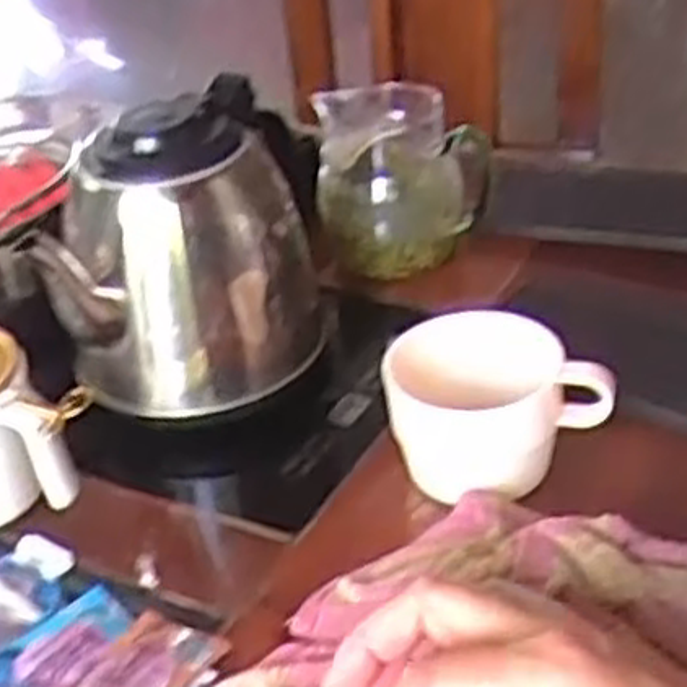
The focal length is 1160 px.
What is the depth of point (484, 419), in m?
0.51
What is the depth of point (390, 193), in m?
0.68
